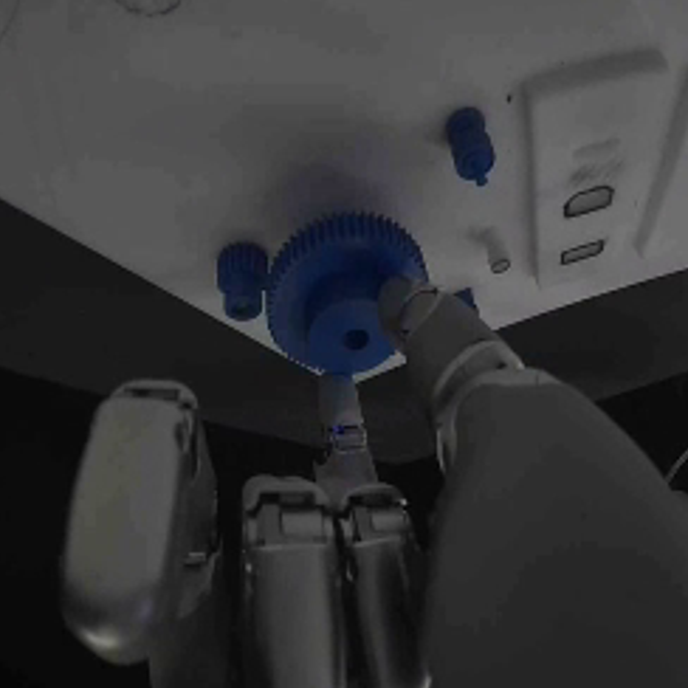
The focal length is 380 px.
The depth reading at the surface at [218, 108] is 11 cm.
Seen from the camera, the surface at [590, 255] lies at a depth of 18 cm.
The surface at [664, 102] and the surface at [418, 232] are 11 cm apart.
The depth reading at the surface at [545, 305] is 24 cm.
